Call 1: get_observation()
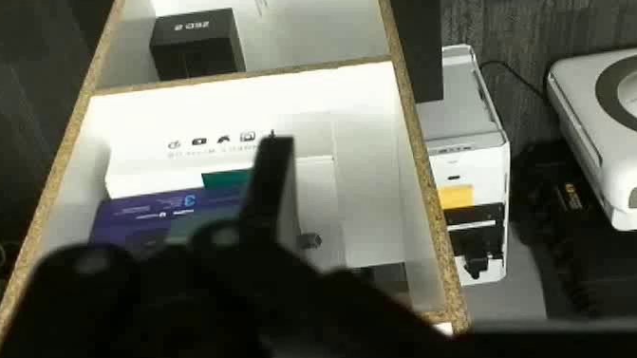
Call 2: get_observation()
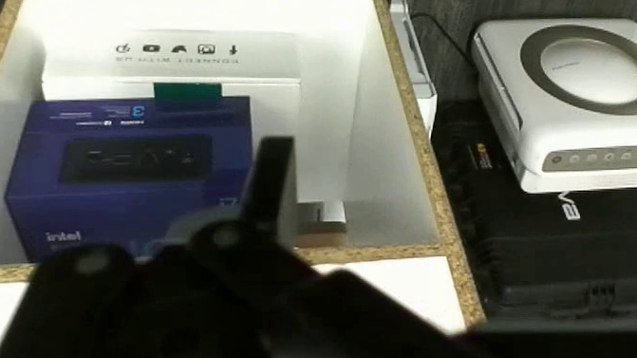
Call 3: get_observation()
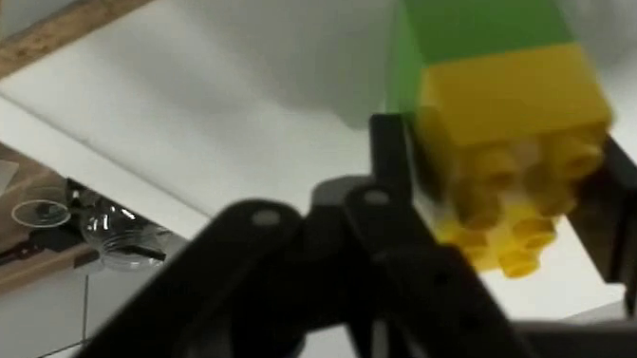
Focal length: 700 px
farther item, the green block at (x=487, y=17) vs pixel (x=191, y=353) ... the green block at (x=487, y=17)
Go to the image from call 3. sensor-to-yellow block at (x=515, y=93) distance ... 133 millimeters
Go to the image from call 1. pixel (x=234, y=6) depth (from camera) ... 968 millimeters
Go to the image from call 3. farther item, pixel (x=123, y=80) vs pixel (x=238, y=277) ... pixel (x=123, y=80)
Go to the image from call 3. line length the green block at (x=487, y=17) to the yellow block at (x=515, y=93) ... 21 millimeters
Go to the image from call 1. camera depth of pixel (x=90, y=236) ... 618 millimeters
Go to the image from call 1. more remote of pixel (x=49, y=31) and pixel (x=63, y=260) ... pixel (x=49, y=31)
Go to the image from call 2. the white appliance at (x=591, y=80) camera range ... 1524 millimeters
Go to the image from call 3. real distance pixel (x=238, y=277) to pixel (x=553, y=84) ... 73 millimeters
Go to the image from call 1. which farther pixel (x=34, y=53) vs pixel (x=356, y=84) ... pixel (x=34, y=53)
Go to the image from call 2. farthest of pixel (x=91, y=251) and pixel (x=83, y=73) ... pixel (x=83, y=73)
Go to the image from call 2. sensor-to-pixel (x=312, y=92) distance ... 674 millimeters
